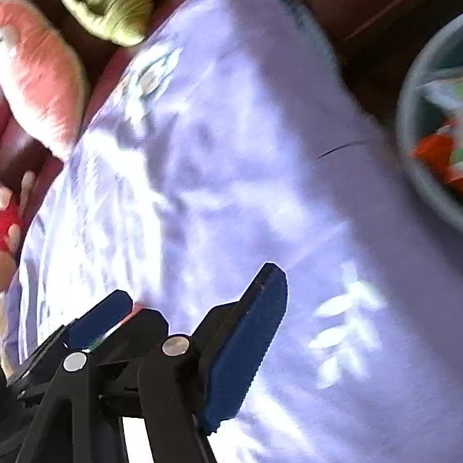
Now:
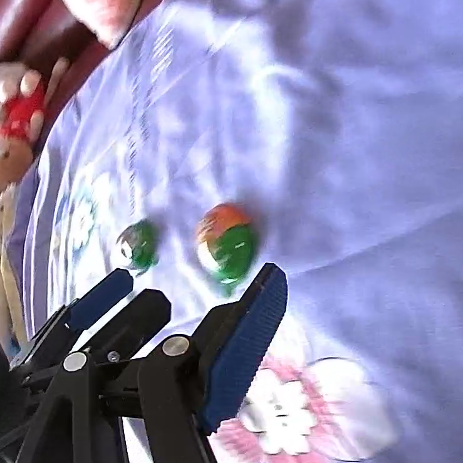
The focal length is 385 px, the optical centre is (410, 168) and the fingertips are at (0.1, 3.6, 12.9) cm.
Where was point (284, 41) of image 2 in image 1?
[154, 170]
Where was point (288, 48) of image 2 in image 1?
[156, 177]
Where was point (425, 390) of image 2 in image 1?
[253, 434]
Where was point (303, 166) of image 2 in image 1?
[169, 272]
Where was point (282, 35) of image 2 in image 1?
[153, 165]
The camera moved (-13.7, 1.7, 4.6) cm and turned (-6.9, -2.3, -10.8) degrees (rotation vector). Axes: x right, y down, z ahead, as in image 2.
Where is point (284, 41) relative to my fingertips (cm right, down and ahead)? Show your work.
Match in image 1: (154, 170)
Lens distortion: too large to triangulate
Estimated depth ≈ 29.2 cm
Right of the camera ≈ -10.3 cm
Down from the camera ≈ -10.5 cm
From the fingertips = (right, down, depth) − fingertips = (-10.3, -10.5, 29.2) − (0.1, 3.6, 12.9) = (-10.4, -14.1, 16.3) cm
Between the fingers? no
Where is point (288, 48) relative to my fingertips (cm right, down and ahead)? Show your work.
Match in image 1: (156, 177)
Lens distortion: too large to triangulate
Estimated depth ≈ 28.6 cm
Right of the camera ≈ -9.7 cm
Down from the camera ≈ -9.6 cm
From the fingertips = (right, down, depth) − fingertips = (-9.7, -9.6, 28.6) − (0.1, 3.6, 12.9) = (-9.8, -13.2, 15.7) cm
Between the fingers? no
